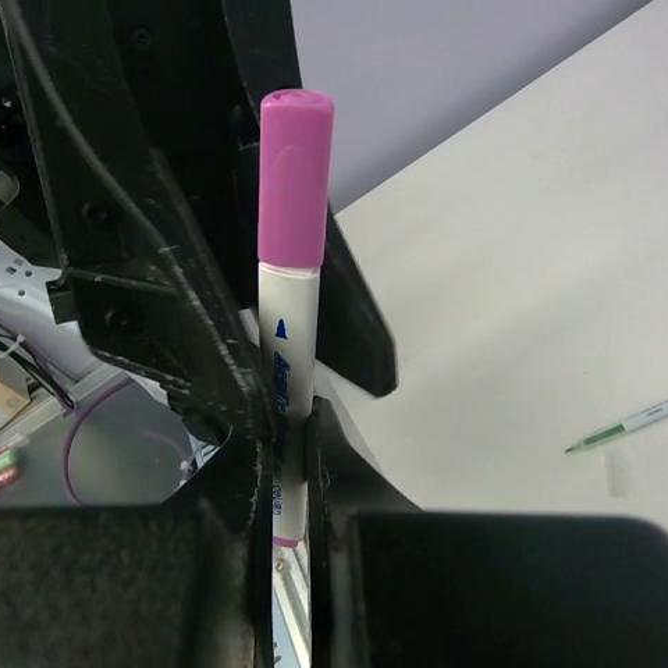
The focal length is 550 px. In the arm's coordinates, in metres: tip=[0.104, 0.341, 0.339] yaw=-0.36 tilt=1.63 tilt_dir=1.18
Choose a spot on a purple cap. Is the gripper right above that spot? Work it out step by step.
Purple cap: pixel (298, 117)
Where the gripper would land: (292, 410)
Gap right in the image: about 0.039 m
Gap up in the image: about -0.002 m
Image right, in the arm's axes = (cos(yaw), sin(yaw)) = (cos(-0.36), sin(-0.36)) = (0.936, -0.352)
Image up, in the arm's axes = (-sin(yaw), cos(yaw)) = (0.352, 0.936)
Move = gap right * image right + gap up * image up = 0.039 * (0.936, -0.352) + (-0.002) * (0.352, 0.936) = (0.036, -0.016) m
Target = tip + move = (0.104, 0.341) + (0.036, -0.016) = (0.140, 0.325) m
Distance to move = sqrt(0.036^2 + (-0.016)^2) = 0.039 m
Lined up (within 0.02 m)? 0.039 >= 0.02, so no
